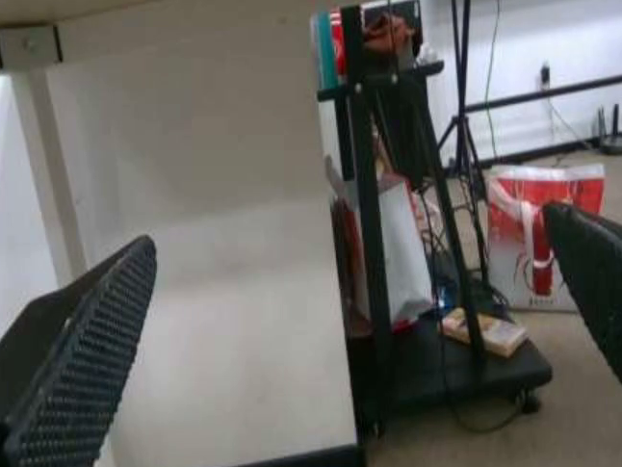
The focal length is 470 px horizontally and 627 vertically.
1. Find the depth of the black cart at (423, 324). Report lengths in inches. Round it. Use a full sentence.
The black cart at (423, 324) appears at a camera distance of 49 in.
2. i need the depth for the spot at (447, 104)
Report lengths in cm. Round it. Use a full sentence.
The depth of the spot at (447, 104) is 288 cm.
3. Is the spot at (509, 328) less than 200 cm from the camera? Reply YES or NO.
YES
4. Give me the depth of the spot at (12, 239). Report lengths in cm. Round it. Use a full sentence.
The distance between the lens and the spot at (12, 239) is 86 cm.
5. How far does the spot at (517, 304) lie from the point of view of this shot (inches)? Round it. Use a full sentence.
The range from the camera to the spot at (517, 304) is 55 in.
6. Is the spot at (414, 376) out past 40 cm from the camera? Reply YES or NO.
YES
